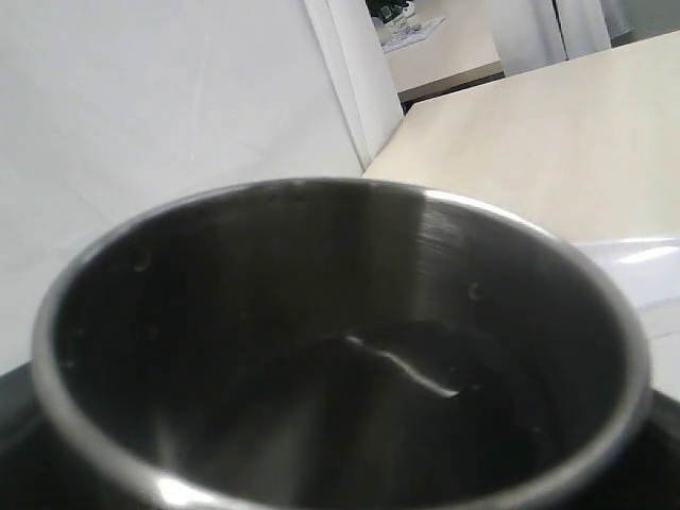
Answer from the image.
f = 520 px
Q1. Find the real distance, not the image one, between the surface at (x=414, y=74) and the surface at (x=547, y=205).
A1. 71.6 cm

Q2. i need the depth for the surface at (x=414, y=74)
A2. 115.0 cm

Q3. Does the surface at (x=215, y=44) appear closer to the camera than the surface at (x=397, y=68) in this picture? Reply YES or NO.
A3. YES

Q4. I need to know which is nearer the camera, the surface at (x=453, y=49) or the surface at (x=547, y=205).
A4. the surface at (x=547, y=205)

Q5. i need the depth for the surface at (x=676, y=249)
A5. 38.2 cm

